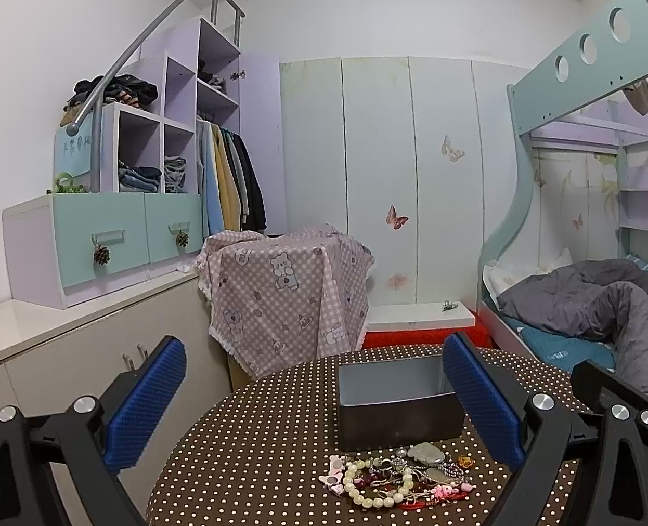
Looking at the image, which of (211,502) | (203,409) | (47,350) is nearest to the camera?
(211,502)

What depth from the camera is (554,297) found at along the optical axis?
1.189 metres

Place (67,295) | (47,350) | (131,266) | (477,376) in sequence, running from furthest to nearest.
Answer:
(131,266) → (67,295) → (47,350) → (477,376)

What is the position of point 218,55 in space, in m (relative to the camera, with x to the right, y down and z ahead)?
(-0.602, -1.183, 1.497)

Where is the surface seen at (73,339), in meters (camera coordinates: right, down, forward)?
(-0.547, 0.177, 0.536)

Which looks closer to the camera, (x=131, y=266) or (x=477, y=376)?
(x=477, y=376)

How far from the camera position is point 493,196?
1.616m

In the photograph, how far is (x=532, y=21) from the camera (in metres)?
1.347

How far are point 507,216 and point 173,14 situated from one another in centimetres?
234.5

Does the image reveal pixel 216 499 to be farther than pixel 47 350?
No

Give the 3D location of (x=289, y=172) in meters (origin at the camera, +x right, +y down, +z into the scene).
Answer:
(-0.193, -0.507, 1.763)

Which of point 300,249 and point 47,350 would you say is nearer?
point 47,350

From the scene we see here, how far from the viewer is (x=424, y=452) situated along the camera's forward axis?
0.927ft

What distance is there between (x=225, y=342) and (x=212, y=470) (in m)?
0.926

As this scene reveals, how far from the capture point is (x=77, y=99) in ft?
2.459

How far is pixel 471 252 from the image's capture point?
1690 mm

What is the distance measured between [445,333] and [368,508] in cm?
133.0

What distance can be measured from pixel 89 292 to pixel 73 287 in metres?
0.058

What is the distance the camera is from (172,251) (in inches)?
42.55

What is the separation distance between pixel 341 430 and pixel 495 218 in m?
1.689

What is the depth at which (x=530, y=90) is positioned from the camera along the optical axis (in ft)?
3.981

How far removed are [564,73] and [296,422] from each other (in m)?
1.584

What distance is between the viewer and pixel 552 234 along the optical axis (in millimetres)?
1574
